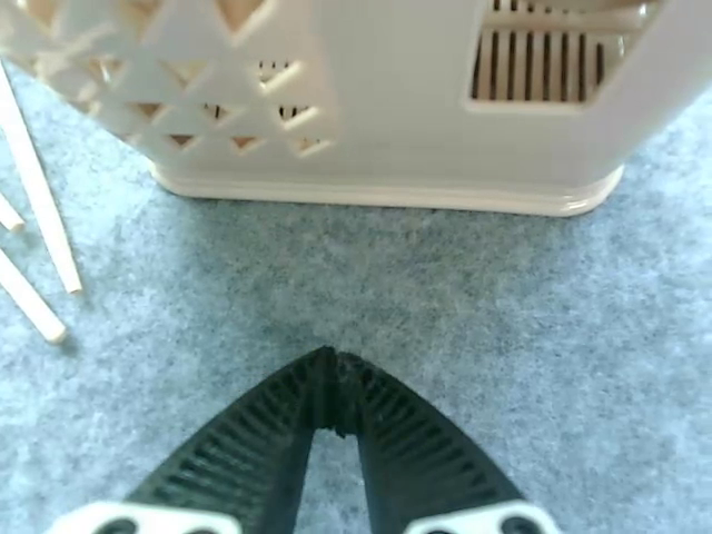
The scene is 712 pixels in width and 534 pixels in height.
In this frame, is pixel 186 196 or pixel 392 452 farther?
pixel 186 196

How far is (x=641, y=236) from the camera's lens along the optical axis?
0.467ft

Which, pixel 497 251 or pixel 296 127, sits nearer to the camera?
pixel 296 127

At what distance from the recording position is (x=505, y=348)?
13.9 centimetres

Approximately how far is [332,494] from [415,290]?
59mm

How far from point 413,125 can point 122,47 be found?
0.055 m

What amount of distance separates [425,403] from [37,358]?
120 millimetres

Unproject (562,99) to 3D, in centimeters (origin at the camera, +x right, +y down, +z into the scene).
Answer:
(5.6, -4.9, 14.6)

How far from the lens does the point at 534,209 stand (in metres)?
0.142

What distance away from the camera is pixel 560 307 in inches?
5.53

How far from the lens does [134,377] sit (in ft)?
0.482

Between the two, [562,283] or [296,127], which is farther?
[562,283]

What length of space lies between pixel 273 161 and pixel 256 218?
0.028m

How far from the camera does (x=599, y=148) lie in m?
0.108

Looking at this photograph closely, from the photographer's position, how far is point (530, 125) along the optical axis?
98mm

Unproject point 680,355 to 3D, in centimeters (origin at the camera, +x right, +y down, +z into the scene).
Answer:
(8.4, 2.4, 13.5)

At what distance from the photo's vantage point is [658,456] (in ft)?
0.429
